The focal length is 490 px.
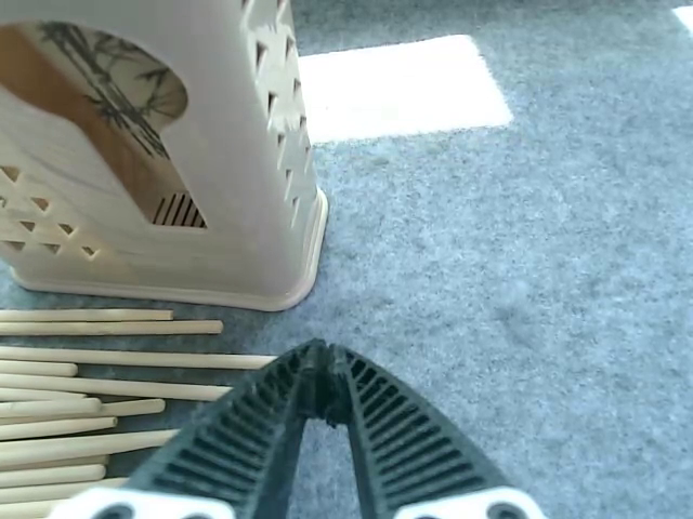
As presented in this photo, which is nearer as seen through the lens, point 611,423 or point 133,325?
point 611,423

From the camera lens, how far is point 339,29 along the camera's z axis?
32.4 centimetres

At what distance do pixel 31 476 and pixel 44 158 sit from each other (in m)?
0.117

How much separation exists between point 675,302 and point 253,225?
18.0cm

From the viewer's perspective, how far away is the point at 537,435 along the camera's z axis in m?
0.183

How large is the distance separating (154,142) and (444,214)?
0.466 ft

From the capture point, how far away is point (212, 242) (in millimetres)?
175

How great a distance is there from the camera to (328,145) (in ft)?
0.876

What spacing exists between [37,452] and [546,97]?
29.9 cm

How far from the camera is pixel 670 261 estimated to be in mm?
221

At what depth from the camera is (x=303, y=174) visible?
7.66 inches

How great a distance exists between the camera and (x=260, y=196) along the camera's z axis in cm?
15.6

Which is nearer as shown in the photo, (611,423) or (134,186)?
(134,186)

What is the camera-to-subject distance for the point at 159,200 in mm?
163

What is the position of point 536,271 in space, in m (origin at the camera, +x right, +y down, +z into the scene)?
(0.080, 0.005, 0.220)

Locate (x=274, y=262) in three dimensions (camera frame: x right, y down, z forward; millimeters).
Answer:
(-33, 1, 189)
